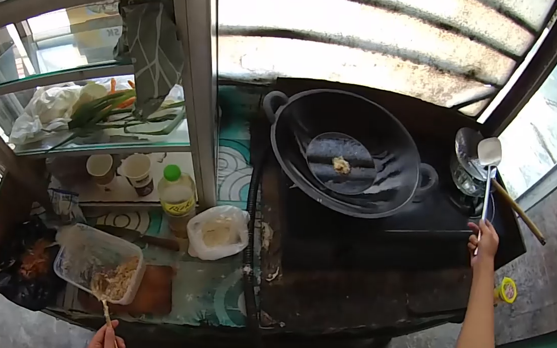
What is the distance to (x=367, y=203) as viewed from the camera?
65.7 centimetres

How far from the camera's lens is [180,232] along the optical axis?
0.671 metres

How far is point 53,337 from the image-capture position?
108.9 cm

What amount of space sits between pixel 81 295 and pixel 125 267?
0.137 metres

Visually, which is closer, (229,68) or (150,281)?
(150,281)

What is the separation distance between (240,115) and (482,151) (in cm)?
74.3

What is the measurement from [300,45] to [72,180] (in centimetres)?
68.0

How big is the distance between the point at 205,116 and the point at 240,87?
0.405m

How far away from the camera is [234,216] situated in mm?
693

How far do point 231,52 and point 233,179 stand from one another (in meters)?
0.349

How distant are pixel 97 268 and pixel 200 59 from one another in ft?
1.791

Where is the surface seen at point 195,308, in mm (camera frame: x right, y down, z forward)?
(-184, 301, 630)

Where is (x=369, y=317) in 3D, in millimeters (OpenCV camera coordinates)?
(236, 347, 688)

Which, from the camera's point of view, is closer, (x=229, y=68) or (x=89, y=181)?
(x=89, y=181)

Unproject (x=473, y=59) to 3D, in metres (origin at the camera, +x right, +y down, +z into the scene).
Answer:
(0.617, -0.374, 0.780)

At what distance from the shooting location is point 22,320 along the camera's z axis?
3.487 ft

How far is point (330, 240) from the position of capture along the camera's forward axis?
0.770 meters

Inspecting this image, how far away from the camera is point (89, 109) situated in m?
0.564

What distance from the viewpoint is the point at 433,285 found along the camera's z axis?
0.785 meters

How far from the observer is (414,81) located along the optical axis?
866mm
